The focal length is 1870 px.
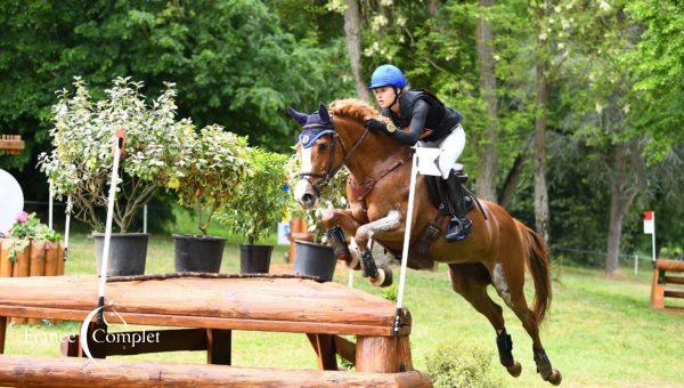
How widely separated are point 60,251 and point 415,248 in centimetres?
844

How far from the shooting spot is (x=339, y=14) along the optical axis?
4431 centimetres

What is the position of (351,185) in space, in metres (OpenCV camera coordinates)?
(0.07, -0.06, 12.67)

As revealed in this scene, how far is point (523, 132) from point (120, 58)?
16314mm

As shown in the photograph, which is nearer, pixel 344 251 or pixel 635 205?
pixel 344 251

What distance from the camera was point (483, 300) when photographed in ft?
49.6

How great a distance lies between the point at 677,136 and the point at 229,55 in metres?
13.8

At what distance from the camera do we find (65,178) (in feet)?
46.4

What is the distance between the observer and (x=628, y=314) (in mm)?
32750

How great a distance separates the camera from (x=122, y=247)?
42.7 ft

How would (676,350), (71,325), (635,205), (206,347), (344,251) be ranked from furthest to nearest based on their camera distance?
1. (635,205)
2. (676,350)
3. (71,325)
4. (206,347)
5. (344,251)

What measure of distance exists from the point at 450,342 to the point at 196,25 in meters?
30.8

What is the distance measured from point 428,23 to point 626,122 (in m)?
4.66

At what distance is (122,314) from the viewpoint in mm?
9844

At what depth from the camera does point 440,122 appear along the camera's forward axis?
1334 centimetres

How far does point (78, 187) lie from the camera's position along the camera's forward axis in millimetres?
14414

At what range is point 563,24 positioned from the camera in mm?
33812

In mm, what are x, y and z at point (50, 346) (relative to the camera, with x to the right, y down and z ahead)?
(-2955, 1544, 18937)

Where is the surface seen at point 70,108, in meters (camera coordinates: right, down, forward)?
(-2.26, -0.71, 15.52)

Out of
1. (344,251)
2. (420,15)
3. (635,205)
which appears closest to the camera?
(344,251)

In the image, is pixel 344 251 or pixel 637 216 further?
pixel 637 216

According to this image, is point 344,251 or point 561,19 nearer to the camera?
point 344,251

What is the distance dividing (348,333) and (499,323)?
5629mm
